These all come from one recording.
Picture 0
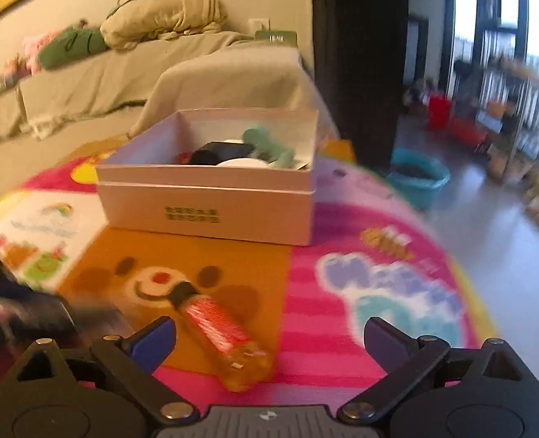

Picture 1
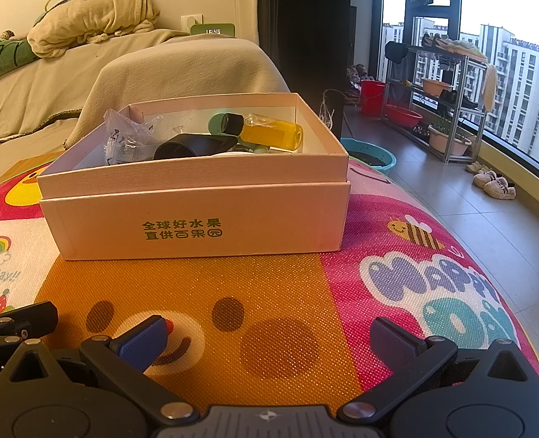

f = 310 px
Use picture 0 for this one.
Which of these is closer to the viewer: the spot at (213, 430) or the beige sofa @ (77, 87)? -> the spot at (213, 430)
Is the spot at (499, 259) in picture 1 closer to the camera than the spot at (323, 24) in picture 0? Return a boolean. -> false
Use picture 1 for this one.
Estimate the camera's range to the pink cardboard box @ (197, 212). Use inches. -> about 7.0 inches
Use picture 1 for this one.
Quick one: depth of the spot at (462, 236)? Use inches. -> about 45.5 inches
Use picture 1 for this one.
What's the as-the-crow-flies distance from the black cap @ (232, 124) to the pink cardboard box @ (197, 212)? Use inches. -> about 5.3 inches
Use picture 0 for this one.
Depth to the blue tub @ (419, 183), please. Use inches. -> about 47.4 inches
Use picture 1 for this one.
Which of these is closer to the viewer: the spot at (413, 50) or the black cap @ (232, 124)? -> the black cap @ (232, 124)
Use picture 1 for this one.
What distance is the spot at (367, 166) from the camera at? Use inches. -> about 13.8 inches
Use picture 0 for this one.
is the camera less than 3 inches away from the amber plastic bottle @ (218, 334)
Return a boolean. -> false
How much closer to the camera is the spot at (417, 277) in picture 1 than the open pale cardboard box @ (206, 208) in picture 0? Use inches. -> 2.8 inches
